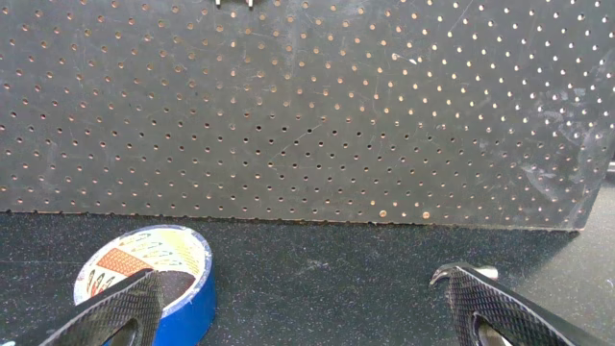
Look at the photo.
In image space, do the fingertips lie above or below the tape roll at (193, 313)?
In the shot, the fingertips are above the tape roll at (193, 313).
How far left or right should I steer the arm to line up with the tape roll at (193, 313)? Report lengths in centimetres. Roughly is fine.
Roughly 8 centimetres to the left for the tape roll at (193, 313).
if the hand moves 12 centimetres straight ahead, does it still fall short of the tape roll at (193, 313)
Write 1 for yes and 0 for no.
0
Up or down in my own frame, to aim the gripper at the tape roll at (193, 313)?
In gripper coordinates, the vertical direction toward the tape roll at (193, 313) is down.
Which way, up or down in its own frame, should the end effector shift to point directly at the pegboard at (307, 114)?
To aim directly at the pegboard at (307, 114), the end effector must shift, in its own frame, down.
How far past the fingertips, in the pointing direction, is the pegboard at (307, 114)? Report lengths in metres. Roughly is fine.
Roughly 0.23 metres ahead of the tips.
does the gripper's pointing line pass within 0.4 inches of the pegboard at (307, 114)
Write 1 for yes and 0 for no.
0
